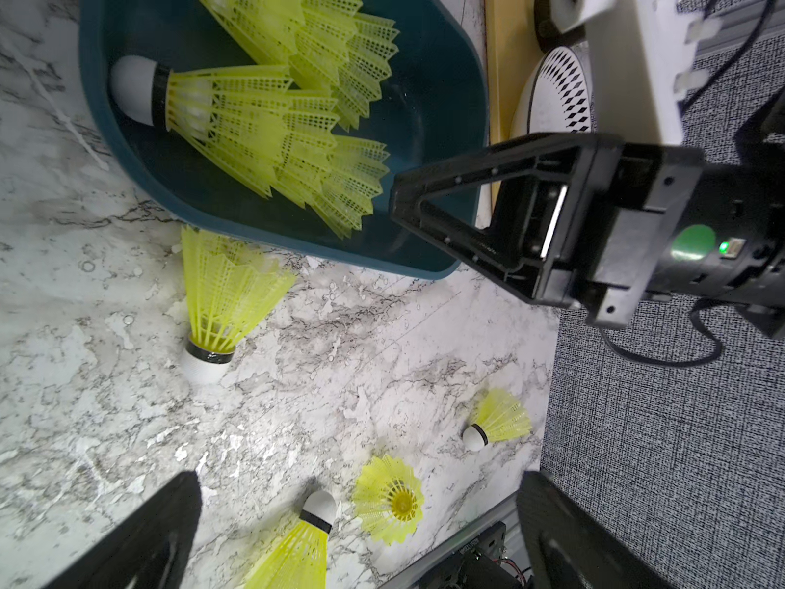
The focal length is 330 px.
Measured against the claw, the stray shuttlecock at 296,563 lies left.
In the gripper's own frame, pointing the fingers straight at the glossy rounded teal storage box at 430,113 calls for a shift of 6.6 cm to the right and 9.4 cm up.
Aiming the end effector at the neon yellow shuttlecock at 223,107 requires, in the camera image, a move up.
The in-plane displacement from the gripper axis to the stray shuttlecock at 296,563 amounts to 3.9 cm to the left and 16.6 cm down.
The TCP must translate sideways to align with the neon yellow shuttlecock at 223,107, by 6.2 cm to the left.
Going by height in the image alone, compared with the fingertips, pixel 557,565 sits lower.
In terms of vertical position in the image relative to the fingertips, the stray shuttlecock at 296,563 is further down.
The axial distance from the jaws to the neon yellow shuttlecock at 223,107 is 11.8 cm.
